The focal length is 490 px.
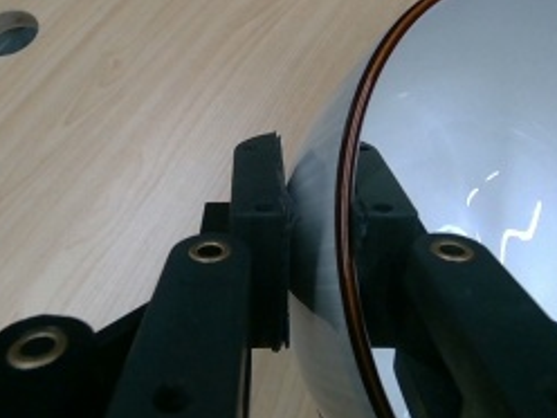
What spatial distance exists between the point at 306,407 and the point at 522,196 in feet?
0.50

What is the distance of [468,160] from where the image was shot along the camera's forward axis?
0.18 m

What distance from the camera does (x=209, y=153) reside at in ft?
1.06

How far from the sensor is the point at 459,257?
7.7cm

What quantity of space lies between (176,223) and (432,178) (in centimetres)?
17.4

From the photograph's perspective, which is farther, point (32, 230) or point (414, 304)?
point (32, 230)

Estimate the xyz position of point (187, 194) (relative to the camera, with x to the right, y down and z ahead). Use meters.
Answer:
(-0.058, -0.009, 0.310)

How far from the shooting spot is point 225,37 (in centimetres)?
36.4

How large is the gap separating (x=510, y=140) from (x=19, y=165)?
0.29 metres

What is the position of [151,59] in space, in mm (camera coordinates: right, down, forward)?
(-94, -111, 357)

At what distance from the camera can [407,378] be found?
0.269 ft

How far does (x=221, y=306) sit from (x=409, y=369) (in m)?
0.04

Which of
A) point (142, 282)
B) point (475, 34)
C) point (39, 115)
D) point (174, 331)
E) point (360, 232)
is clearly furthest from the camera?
point (39, 115)

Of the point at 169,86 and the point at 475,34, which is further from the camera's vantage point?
the point at 169,86

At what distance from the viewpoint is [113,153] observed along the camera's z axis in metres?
0.32

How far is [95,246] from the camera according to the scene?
11.65 inches

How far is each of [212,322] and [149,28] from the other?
0.35m

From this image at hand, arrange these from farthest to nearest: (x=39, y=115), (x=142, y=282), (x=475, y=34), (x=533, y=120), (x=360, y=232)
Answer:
(x=39, y=115), (x=142, y=282), (x=533, y=120), (x=475, y=34), (x=360, y=232)

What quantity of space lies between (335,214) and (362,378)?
2.8 cm

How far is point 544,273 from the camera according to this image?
184 millimetres

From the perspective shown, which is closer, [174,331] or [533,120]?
[174,331]

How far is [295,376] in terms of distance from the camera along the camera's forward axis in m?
0.27

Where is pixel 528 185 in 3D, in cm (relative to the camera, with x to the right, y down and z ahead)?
(9.3, -0.9, 18.2)
